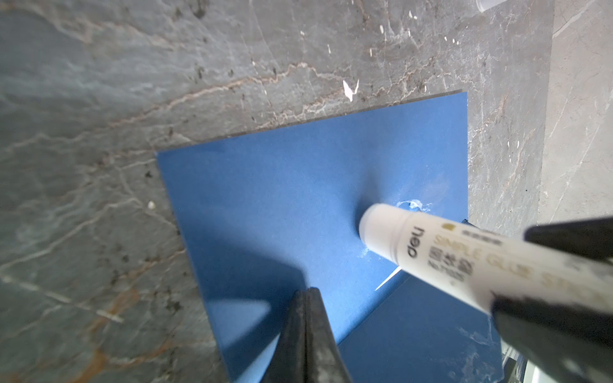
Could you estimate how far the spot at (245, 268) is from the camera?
8.2cm
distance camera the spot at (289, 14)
8.5cm
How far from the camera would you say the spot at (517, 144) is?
29.4cm
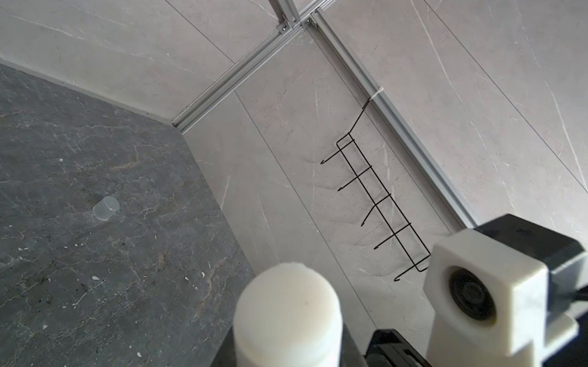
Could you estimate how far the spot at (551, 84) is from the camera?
62.6cm
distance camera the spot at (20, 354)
27.3cm
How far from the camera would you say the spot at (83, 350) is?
31.9cm
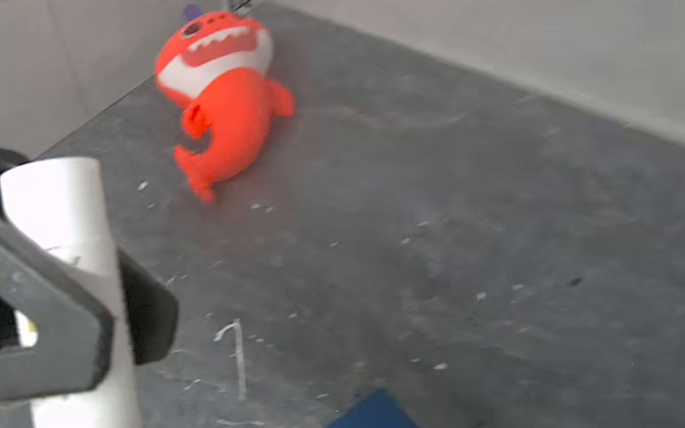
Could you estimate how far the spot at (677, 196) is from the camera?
57.5cm
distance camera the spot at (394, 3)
75.1cm
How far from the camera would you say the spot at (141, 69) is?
81.5cm
